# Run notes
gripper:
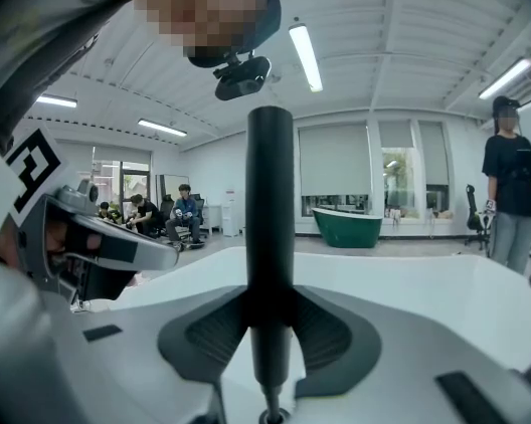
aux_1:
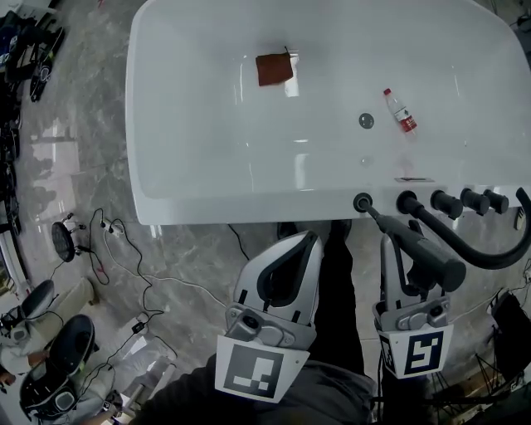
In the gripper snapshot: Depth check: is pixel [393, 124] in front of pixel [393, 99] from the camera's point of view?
Nope.
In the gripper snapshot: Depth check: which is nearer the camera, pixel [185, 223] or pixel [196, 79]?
pixel [196, 79]
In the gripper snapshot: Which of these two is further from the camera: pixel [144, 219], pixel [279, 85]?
pixel [144, 219]
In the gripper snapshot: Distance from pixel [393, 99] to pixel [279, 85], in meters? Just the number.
2.2
